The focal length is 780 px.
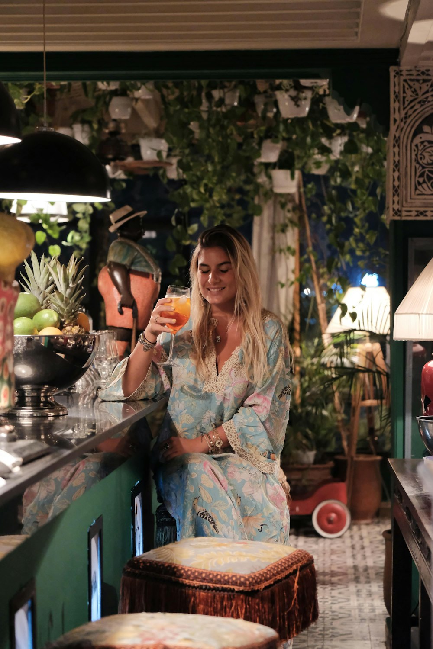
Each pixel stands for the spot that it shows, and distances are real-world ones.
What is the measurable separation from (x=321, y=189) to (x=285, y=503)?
5105mm

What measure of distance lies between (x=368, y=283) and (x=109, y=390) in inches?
176

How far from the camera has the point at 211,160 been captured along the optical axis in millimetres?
7004

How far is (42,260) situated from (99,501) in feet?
2.70

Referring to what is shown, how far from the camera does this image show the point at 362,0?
9.71ft

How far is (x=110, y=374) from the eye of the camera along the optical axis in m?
3.05

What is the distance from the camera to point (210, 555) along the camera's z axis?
6.18 ft

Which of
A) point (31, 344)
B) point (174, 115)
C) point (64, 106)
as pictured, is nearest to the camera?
point (31, 344)

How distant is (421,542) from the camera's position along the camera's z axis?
81.1 inches

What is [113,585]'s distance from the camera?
2.80 metres

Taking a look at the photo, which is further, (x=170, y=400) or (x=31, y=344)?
(x=170, y=400)

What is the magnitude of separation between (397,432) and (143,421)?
127cm

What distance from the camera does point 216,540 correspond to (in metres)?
2.00

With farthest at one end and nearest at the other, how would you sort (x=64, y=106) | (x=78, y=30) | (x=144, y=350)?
(x=64, y=106) > (x=78, y=30) > (x=144, y=350)

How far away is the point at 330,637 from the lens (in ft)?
12.2

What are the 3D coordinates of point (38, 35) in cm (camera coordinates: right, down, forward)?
(-81, -131, 355)

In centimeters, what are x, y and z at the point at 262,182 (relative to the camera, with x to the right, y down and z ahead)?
(41, -127, 696)

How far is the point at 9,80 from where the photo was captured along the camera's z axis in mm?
3963

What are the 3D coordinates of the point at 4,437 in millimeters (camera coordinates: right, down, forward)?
(-488, 260, 1802)

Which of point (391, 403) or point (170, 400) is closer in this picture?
point (170, 400)

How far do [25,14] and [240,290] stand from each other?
1.49 meters

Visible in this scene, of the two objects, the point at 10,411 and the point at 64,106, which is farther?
the point at 64,106

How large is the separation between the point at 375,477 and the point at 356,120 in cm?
271
